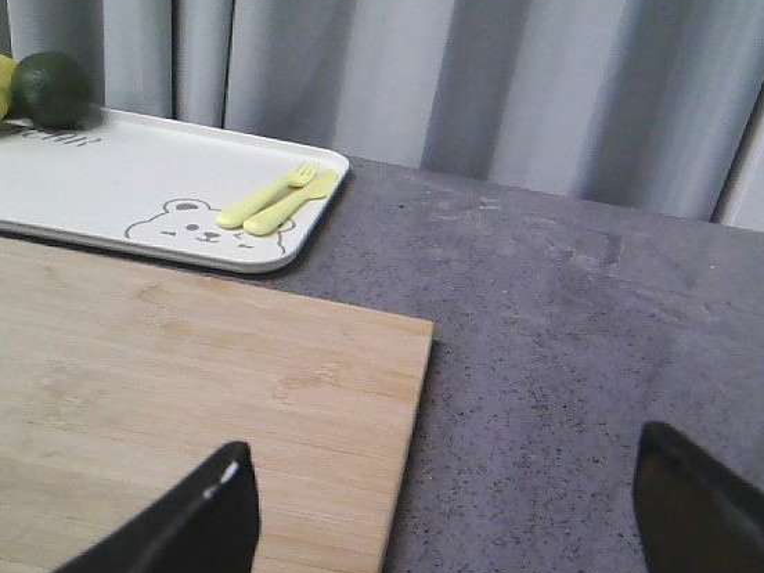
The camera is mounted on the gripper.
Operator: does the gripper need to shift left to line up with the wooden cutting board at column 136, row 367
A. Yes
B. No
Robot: A
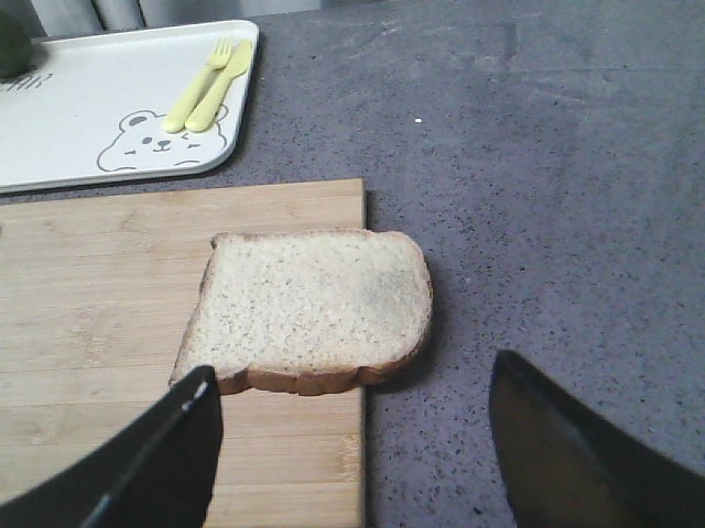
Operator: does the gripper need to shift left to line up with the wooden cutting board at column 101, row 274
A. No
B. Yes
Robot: B
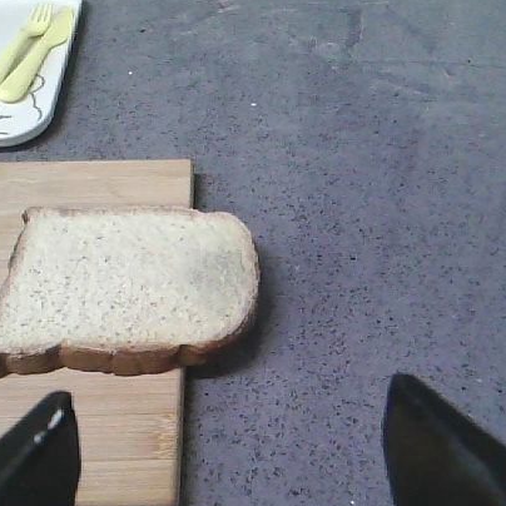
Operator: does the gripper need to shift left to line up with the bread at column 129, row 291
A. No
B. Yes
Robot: B
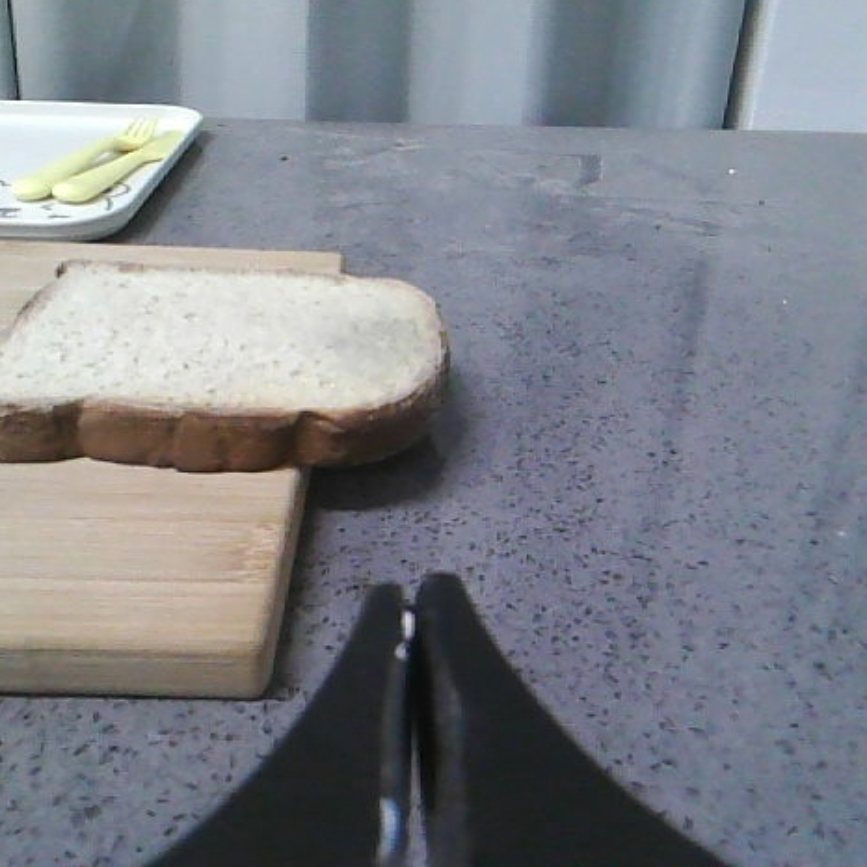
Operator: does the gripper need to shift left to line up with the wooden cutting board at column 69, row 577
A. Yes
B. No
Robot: A
